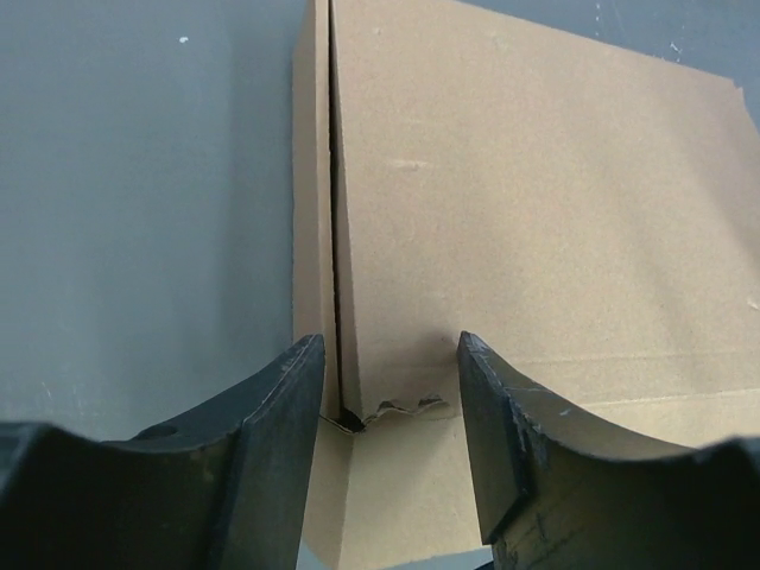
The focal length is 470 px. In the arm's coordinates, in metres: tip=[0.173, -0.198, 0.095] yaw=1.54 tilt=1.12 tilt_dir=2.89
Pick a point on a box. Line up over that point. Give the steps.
Box: pixel (526, 184)
Going straight down, the gripper lands at: (389, 345)
Error right in the image: about 0.061 m
Error up in the image: about 0.066 m
Image right, in the arm's axes = (cos(yaw), sin(yaw)) = (cos(1.54), sin(1.54)) = (0.031, 1.000)
Image up, in the arm's axes = (-sin(yaw), cos(yaw)) = (-1.000, 0.031)
Move = error right * image right + error up * image up = 0.061 * (0.031, 1.000) + 0.066 * (-1.000, 0.031) = (-0.064, 0.063) m
Target = tip + move = (0.173, -0.198) + (-0.064, 0.063) = (0.109, -0.135) m
Distance to move = sqrt((-0.064)^2 + 0.063^2) = 0.090 m
Lined up before the move (within 0.02 m)? 0.090 >= 0.02, so no
